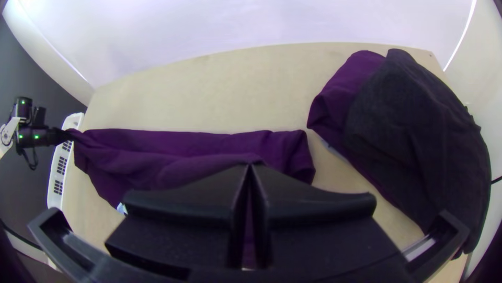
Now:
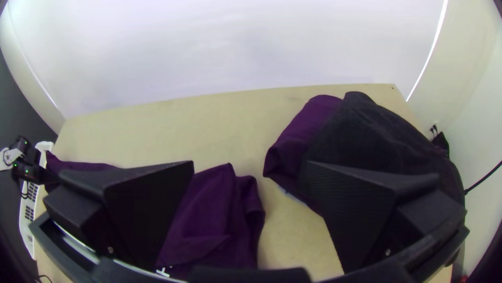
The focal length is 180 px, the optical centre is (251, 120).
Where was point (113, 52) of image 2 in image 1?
[142, 16]
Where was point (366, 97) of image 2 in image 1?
[409, 55]
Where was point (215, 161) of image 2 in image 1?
[256, 114]
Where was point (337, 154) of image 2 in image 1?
[385, 106]
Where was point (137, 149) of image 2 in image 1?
[172, 106]
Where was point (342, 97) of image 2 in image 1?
[384, 54]
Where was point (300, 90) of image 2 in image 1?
[341, 46]
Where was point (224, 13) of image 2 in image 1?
out of view
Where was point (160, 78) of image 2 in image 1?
[193, 37]
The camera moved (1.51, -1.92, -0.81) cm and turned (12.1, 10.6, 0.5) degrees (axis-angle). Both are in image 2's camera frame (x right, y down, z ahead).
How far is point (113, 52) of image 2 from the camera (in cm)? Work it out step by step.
Match in image 1: (142, 16)
Lens distortion: too large to triangulate
Estimated depth ~ 40.8 cm
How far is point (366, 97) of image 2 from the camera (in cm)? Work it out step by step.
Match in image 1: (409, 55)
Lens distortion: too large to triangulate
Estimated depth ~ 24.1 cm
